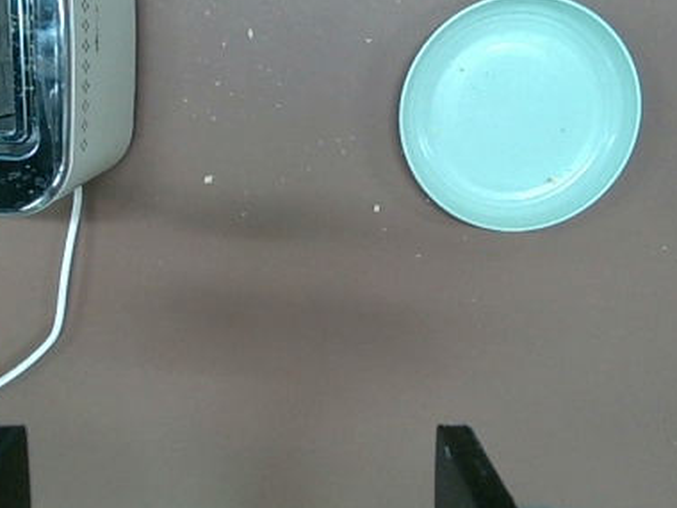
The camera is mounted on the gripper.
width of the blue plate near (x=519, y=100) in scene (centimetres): 19.8
